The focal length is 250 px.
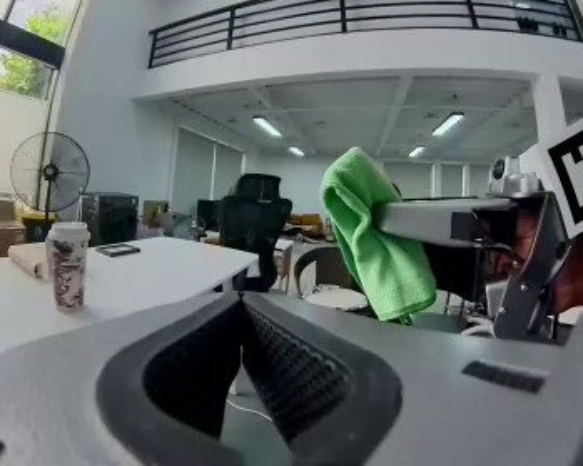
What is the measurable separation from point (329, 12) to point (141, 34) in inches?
119.26

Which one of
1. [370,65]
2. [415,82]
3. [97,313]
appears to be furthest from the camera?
[415,82]

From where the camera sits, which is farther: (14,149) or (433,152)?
(433,152)

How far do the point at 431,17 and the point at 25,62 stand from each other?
495.8cm

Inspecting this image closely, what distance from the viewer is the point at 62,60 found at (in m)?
1.887

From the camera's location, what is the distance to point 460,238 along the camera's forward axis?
169 mm

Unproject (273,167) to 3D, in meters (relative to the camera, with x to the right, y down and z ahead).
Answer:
(-0.492, -1.834, 6.984)

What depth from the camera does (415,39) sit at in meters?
2.070

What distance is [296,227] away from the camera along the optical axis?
704.1 cm

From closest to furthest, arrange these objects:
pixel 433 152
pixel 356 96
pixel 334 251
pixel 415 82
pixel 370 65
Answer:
pixel 334 251 < pixel 370 65 < pixel 415 82 < pixel 356 96 < pixel 433 152

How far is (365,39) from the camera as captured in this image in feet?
7.202

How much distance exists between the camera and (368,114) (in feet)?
13.496

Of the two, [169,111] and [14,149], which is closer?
[14,149]

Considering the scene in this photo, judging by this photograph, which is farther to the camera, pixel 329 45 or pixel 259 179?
pixel 329 45

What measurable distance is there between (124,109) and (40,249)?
3.466m

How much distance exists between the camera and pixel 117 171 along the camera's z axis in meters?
3.095

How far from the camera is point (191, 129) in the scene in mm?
4545

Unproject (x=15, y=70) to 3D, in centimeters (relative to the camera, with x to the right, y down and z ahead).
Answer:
(-317.5, -172.0, 141.5)

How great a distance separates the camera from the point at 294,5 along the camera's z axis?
241.7 cm

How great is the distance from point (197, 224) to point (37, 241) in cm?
330.7

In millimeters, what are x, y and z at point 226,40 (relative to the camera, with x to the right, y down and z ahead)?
(-797, -2571, 2663)

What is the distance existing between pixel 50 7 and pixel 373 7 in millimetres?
4237

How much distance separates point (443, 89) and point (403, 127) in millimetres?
1876
